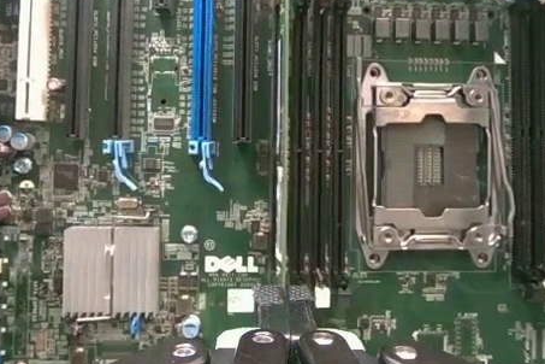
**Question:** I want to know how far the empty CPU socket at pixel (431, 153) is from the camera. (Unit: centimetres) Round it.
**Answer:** Close to 24 centimetres.

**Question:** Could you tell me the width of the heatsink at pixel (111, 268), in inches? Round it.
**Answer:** Roughly 2 inches.

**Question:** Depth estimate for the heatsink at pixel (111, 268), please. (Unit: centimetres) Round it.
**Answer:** Maybe 23 centimetres.

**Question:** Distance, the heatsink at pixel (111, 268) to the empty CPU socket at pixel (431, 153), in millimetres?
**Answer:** About 169 millimetres.

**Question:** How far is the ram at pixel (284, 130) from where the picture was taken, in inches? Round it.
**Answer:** Maybe 9 inches.

